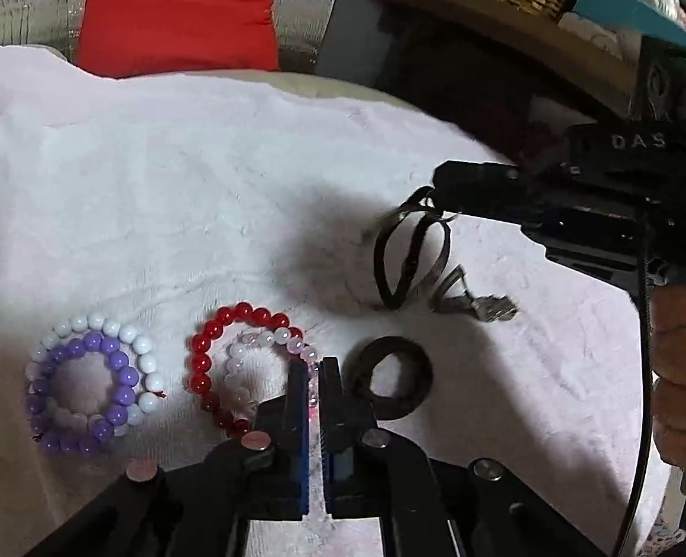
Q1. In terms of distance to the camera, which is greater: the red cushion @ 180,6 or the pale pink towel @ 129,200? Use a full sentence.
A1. Of the red cushion @ 180,6 and the pale pink towel @ 129,200, the one farther from the camera is the red cushion.

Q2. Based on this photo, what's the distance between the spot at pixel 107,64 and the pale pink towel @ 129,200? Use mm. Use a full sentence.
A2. The direct distance between the spot at pixel 107,64 and the pale pink towel @ 129,200 works out to 456 mm.

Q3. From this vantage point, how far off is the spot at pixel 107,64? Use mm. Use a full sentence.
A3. In this image, the depth of the spot at pixel 107,64 is roughly 442 mm.

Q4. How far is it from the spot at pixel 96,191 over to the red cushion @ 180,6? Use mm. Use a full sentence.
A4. The vector from the spot at pixel 96,191 to the red cushion @ 180,6 has a length of 542 mm.

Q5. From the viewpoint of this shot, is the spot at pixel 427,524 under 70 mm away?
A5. Yes

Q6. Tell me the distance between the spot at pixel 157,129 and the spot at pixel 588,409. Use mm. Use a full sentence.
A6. The spot at pixel 157,129 and the spot at pixel 588,409 are 445 mm apart.

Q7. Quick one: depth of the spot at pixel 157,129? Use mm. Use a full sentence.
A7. The spot at pixel 157,129 appears at a camera distance of 294 mm.

